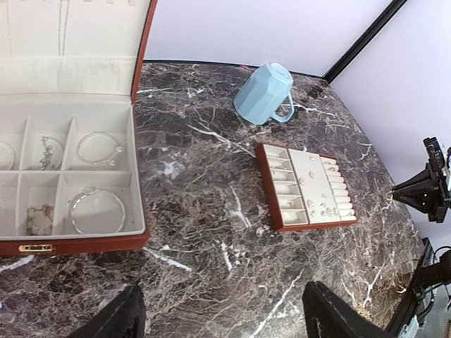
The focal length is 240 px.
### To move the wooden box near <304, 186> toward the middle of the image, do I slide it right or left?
left

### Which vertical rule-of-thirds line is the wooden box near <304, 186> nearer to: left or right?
right

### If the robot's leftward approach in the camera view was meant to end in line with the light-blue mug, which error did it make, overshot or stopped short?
overshot

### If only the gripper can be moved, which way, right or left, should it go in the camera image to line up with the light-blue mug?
right

